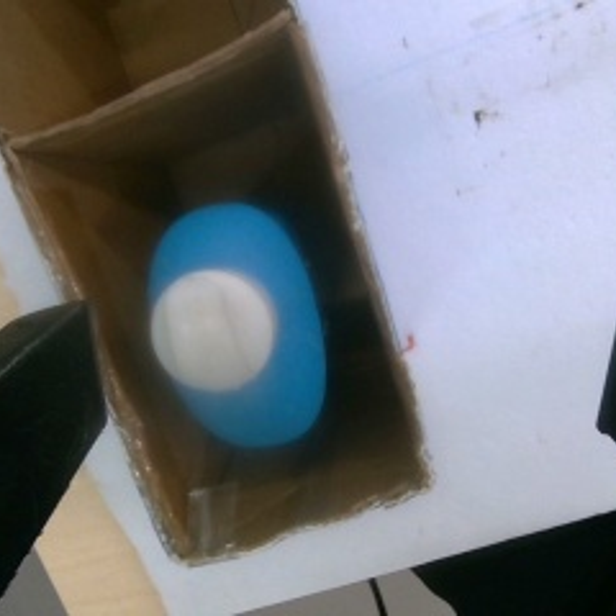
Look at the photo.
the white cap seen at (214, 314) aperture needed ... 32 millimeters
